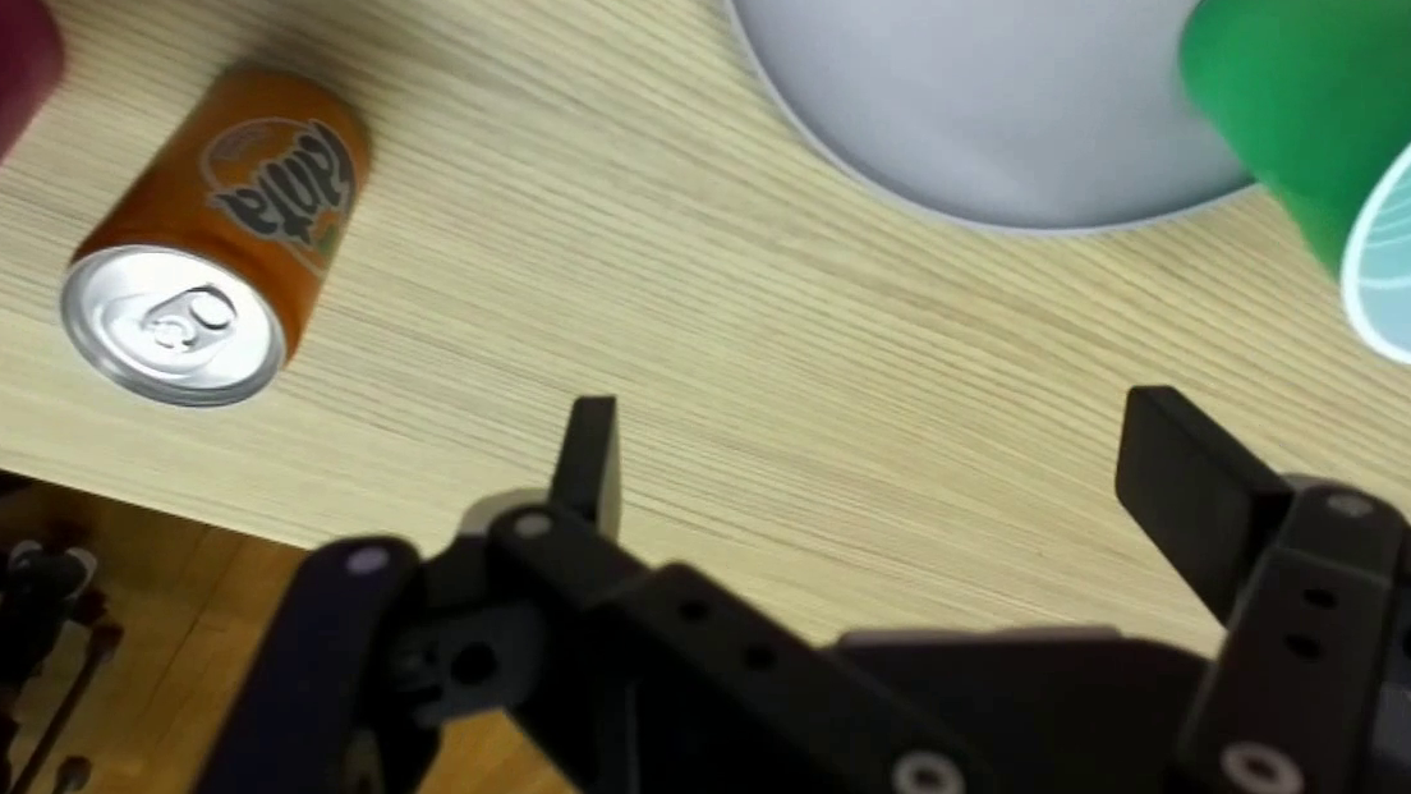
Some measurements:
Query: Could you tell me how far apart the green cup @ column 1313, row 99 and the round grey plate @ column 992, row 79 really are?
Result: 9.8 centimeters
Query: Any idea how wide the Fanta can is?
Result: 5.6 centimeters
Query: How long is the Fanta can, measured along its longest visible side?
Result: 11.1 centimeters
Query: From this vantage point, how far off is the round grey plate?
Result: 31.4 centimeters
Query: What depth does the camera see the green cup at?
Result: 23.9 centimeters
